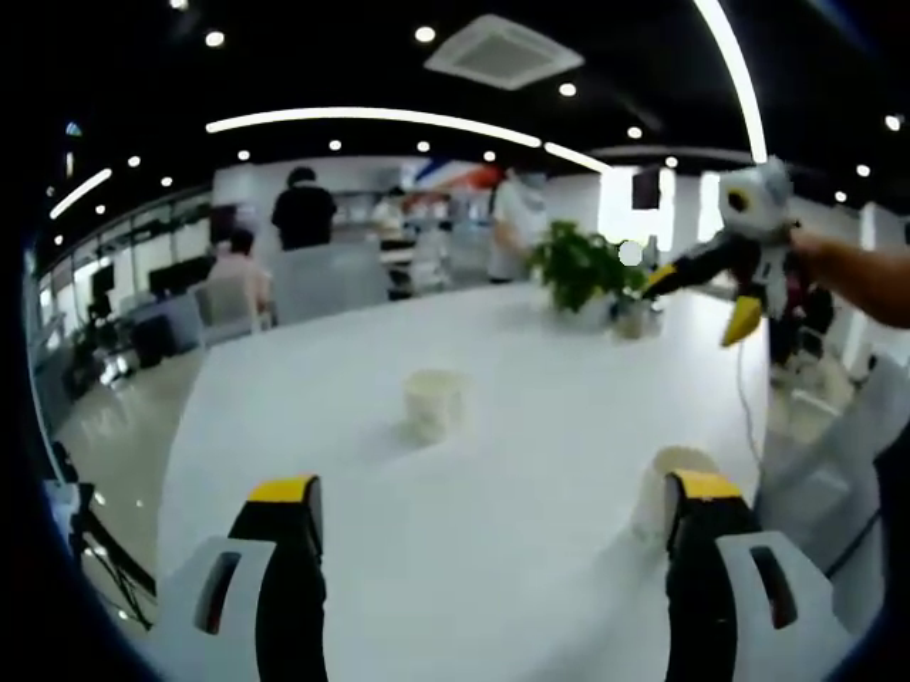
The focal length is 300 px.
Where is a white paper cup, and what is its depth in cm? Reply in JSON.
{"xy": [434, 391], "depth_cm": 38.0}
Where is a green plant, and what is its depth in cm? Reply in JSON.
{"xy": [579, 266], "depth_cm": 72.7}
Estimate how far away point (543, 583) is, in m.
0.21
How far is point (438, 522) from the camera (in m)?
0.28
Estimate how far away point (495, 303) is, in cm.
112.3
